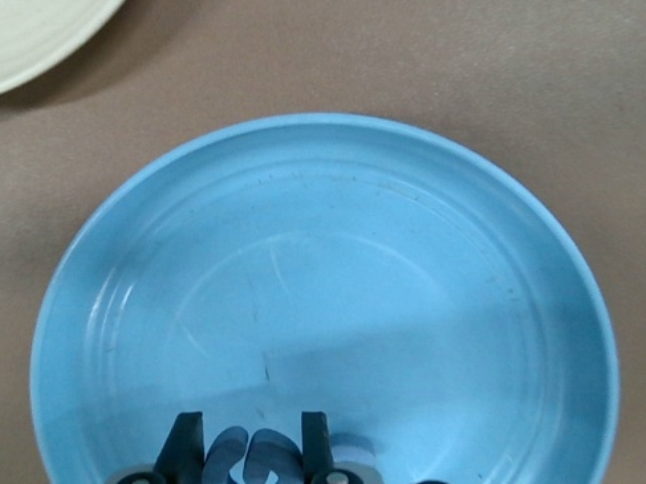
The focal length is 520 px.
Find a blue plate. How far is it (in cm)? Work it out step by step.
Pixel: (414, 264)
Edges: (48, 289), (617, 353)
Apparent size = sqrt((617 - 48)^2 + (353 - 289)^2) = 573 px
Actual size: about 18.7 cm
Distance from the camera = focal length * actual size / apparent size = 520 * 18.7 / 573 = 17.0 cm
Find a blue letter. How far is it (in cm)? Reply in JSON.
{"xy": [255, 463], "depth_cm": 14.4}
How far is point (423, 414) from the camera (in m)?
0.194
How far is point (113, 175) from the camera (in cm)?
18.8
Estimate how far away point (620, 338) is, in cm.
19.1
